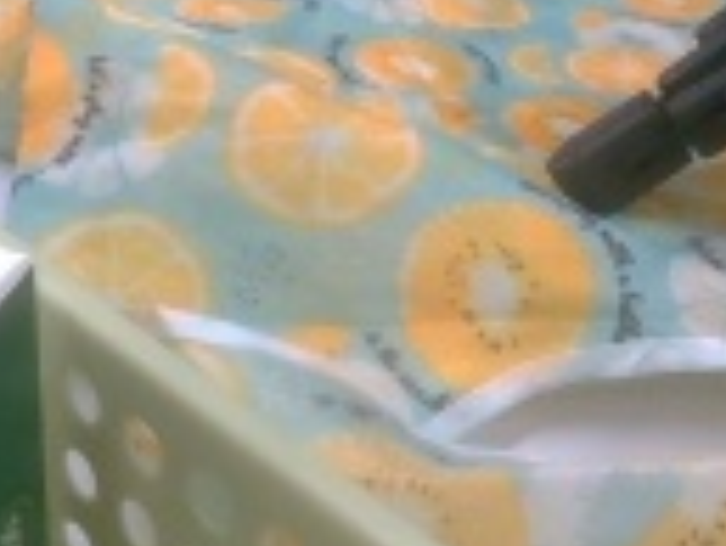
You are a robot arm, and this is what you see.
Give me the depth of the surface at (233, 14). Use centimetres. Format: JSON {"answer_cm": 45.9}
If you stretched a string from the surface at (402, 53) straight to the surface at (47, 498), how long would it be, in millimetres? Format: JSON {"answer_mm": 278}
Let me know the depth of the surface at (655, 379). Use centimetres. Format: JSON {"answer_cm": 31.3}
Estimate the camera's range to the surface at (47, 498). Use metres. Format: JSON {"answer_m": 0.208}
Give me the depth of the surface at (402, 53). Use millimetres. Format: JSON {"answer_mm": 449}
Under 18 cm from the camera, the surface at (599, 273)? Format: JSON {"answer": false}
